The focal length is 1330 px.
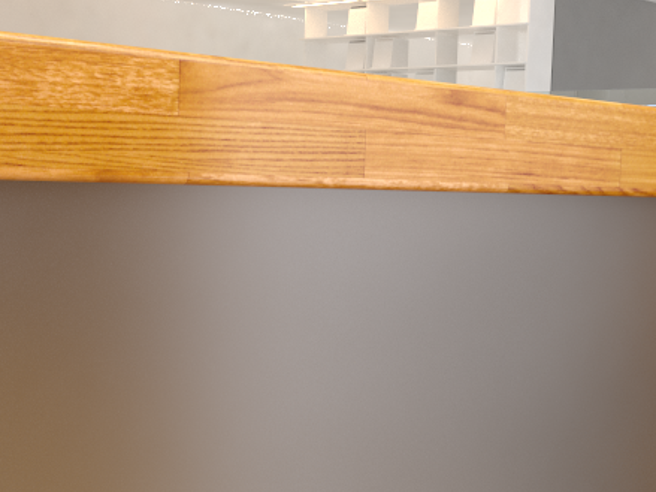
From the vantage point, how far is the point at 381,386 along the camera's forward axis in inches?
23.7

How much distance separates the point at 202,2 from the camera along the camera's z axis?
14.1 metres

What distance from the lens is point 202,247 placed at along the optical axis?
527mm

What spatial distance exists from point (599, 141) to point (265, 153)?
231 mm

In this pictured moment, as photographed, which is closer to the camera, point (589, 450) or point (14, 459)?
point (14, 459)

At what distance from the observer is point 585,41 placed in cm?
1198

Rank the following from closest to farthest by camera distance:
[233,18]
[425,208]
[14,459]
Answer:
[14,459] < [425,208] < [233,18]

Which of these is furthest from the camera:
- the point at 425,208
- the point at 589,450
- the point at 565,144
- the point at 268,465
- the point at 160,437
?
the point at 589,450

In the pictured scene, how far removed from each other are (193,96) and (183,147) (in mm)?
20

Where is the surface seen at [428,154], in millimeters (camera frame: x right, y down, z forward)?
(45, -41, 601)

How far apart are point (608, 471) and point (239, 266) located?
11.8 inches

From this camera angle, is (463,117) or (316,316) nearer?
(316,316)

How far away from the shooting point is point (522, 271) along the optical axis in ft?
2.19

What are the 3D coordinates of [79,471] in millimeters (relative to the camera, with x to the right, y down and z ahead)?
(-92, 84, 491)

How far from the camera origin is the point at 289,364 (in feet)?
1.84

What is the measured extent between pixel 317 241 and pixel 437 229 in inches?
3.0

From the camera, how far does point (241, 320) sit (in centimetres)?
54

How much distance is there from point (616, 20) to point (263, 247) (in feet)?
40.1

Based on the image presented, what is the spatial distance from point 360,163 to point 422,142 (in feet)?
0.13

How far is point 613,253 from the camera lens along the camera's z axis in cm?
72

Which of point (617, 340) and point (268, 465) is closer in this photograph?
point (268, 465)

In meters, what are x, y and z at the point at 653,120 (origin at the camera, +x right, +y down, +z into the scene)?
(0.18, -0.07, 0.73)

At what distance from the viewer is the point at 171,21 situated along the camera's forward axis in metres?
14.0
